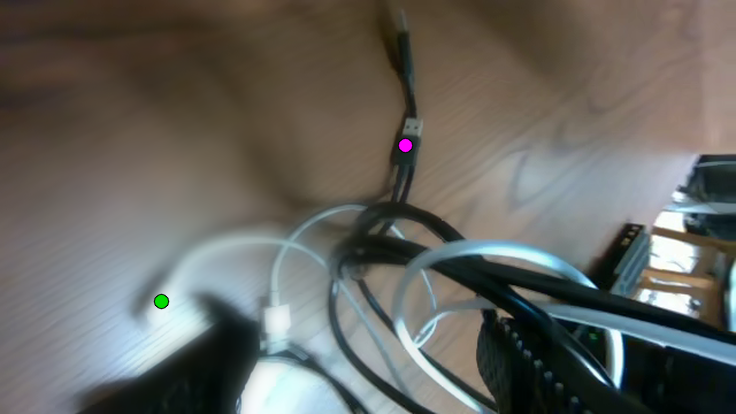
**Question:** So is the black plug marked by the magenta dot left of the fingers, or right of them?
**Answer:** right

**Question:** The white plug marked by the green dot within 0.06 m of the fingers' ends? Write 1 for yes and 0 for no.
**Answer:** 0

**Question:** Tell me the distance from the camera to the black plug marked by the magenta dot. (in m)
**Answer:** 0.259 m

